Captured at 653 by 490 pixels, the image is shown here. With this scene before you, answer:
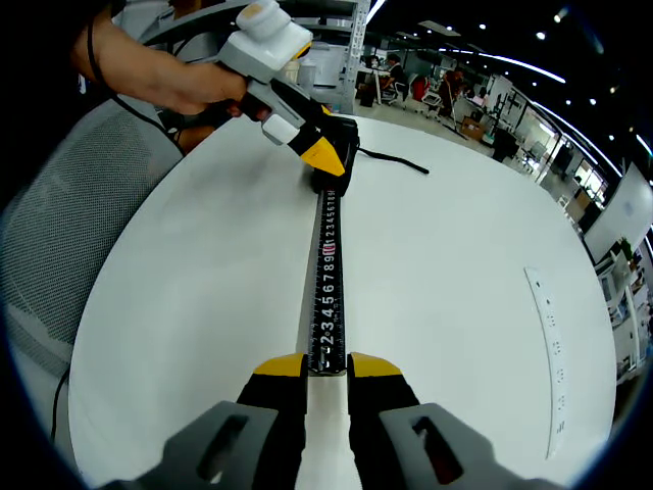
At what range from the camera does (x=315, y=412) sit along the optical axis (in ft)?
0.388

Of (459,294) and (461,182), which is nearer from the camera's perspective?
(459,294)

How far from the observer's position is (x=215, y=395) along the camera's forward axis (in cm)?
11.4

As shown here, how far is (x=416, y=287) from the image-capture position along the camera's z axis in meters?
0.190

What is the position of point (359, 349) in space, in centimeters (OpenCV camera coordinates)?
(2.2, 7.4, 15.1)

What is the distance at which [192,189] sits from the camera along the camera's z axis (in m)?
0.245

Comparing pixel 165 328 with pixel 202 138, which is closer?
pixel 165 328

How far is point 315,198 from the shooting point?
0.251 m

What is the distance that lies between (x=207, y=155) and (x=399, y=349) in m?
0.393

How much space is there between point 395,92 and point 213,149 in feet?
13.888

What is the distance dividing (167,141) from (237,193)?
212 millimetres

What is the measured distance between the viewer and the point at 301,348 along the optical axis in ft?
0.482

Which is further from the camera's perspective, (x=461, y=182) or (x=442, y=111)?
(x=442, y=111)

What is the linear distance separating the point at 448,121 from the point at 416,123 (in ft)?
4.643

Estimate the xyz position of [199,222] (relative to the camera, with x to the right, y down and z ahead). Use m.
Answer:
(-0.147, -0.033, 0.210)

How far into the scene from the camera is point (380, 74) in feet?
9.315

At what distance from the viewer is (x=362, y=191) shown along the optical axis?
0.883 feet
